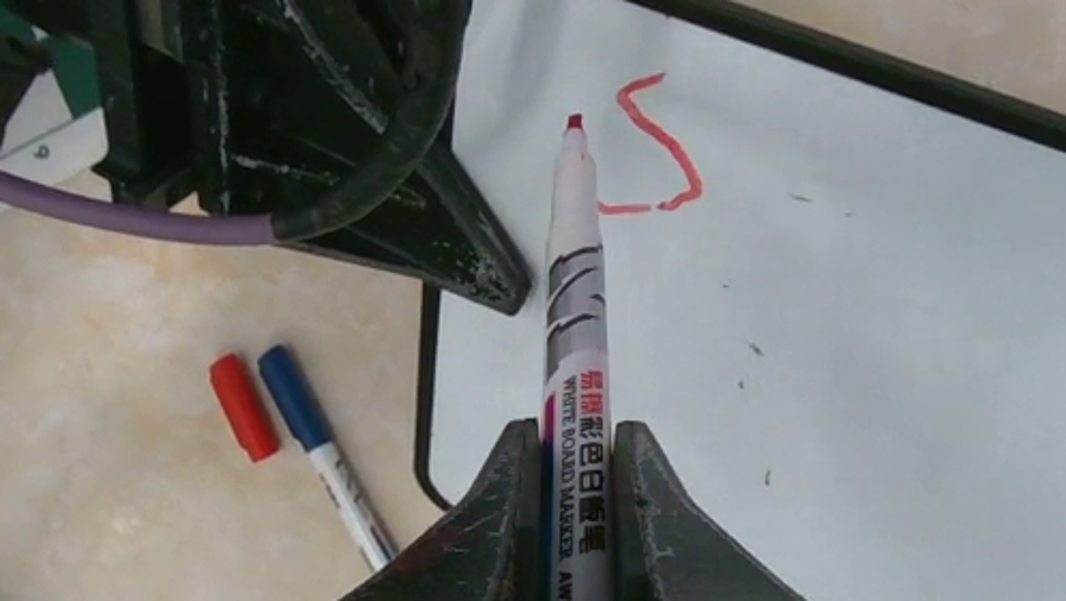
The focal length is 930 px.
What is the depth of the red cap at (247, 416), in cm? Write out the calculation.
Actual size ≈ 4.0 cm
Edge pixels: (221, 359), (265, 455)
Apparent size = sqrt((265 - 221)^2 + (455 - 359)^2) = 106 px
Distance from the camera = focal length * actual size / apparent size = 930 * 4.0 / 106 = 35.1 cm
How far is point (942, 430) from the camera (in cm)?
23.1
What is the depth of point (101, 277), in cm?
36.6
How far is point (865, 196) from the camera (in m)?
0.199
